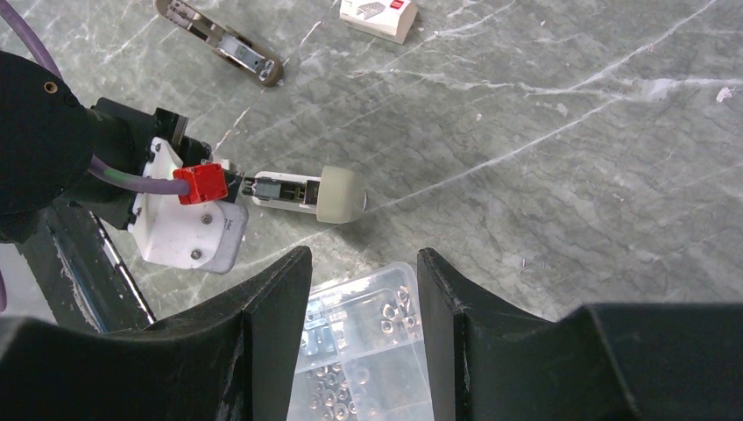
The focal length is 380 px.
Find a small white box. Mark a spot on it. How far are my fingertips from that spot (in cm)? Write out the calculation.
Where the fingertips would meet: at (363, 256), depth ≈ 14.9 cm
Small white box: at (383, 17), depth ≈ 28.1 cm
Forward = object depth - fingertip depth = 28.1 - 14.9 = 13.2 cm
Right of the fingertips ≈ 0.9 cm
Down from the fingertips ≈ -16.0 cm
Total distance = √(forward² + right² + down²) = √(13.2² + 0.9² + (-16.0)²) = 20.8 cm
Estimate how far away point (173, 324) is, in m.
0.076
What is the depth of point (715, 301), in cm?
22.0
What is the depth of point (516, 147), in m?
0.262
